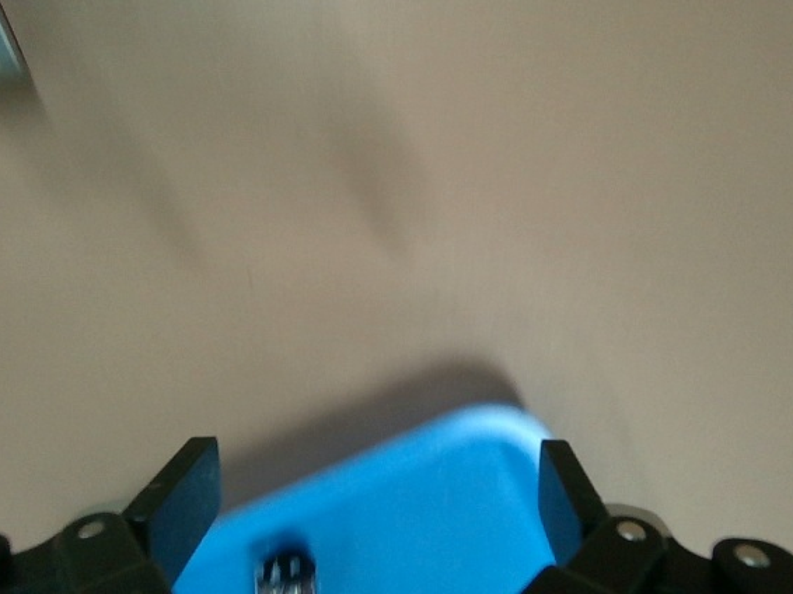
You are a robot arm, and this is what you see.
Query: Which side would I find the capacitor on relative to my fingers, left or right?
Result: left
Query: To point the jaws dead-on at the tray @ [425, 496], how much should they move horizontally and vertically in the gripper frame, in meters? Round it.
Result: right by 0.02 metres; down by 0.07 metres
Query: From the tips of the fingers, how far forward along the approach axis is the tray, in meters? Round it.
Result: approximately 0.11 metres
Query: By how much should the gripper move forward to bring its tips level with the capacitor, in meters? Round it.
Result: approximately 0.09 metres
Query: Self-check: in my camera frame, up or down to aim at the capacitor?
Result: down
